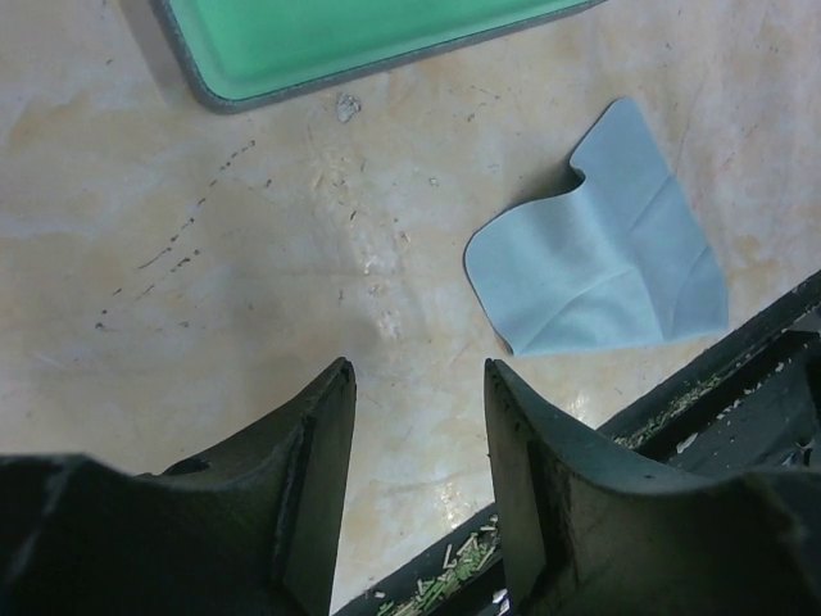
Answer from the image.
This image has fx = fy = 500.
Measure how far the light blue cloth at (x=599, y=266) is from the gripper's fingertips. Report lengths in inches. Answer in JSON.
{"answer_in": 4.1}

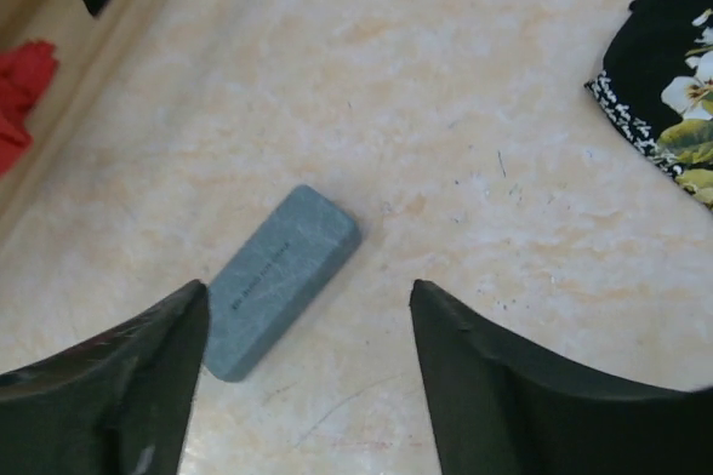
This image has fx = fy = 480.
Measure how far the floral garment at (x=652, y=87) is from the gripper's fingertips. Report lengths in inches. Answer in JSON.
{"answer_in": 13.4}

